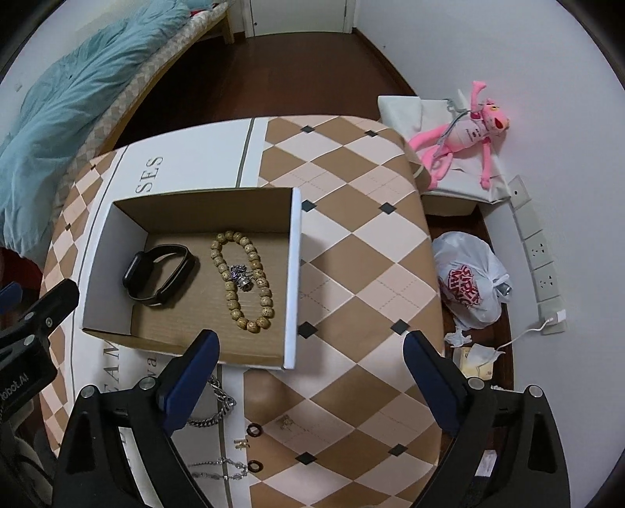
Can you tell me whether the spot at 275,80 or the spot at 297,235 is closer to the camera?

It's the spot at 297,235.

Is it the case that the spot at 347,439 lies farther from the camera than the spot at 225,95?

No

Depth estimate for the spot at 193,399, please. Use millimeters.

Around 74 millimeters.

What's the distance to the spot at 222,366 from the camera position? Use millimeters.

Roughly 188 millimeters.

Tell me if the spot at 241,213 is nearer to the camera than 100 millimeters.

No

Distance between the spot at 222,366 and the spot at 275,80 please
Use millimeters.

It comes to 1384 millimeters.

In three-dimensional space, how far apart are the spot at 297,235 and the spot at 347,439? Use millimeters.

roughly 175 millimeters

